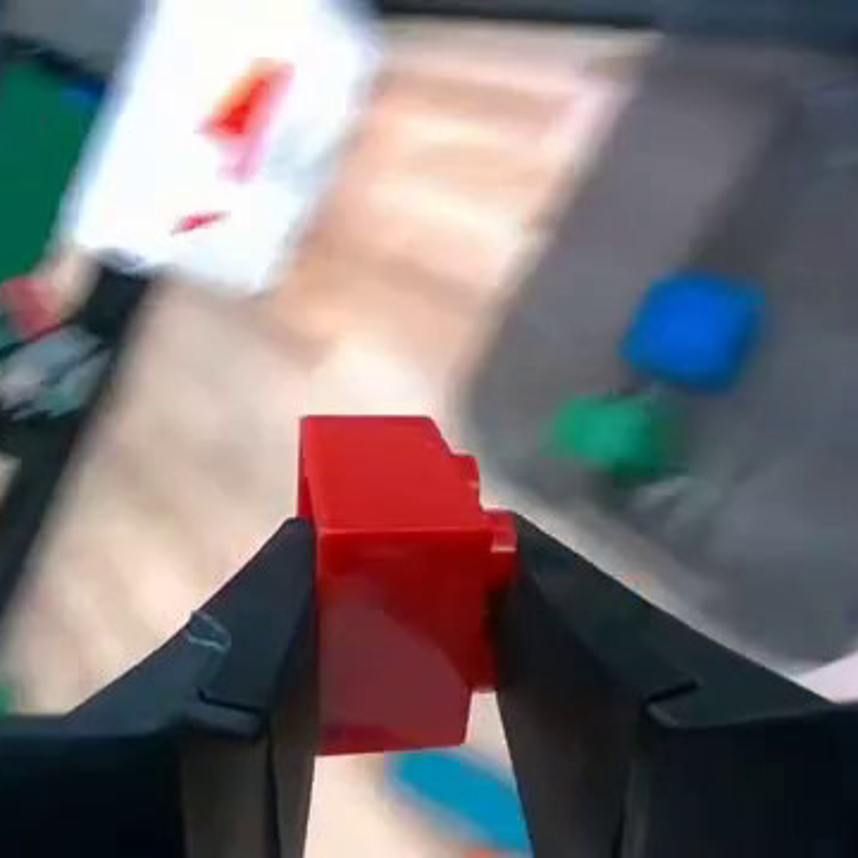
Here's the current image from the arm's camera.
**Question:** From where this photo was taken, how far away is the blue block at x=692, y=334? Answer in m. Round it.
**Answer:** 0.27 m.

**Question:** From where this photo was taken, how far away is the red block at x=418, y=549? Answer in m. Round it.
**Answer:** 0.09 m.

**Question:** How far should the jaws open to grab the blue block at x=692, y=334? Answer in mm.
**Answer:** 41 mm.

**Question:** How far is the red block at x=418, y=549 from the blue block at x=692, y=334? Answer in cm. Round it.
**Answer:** 22 cm.

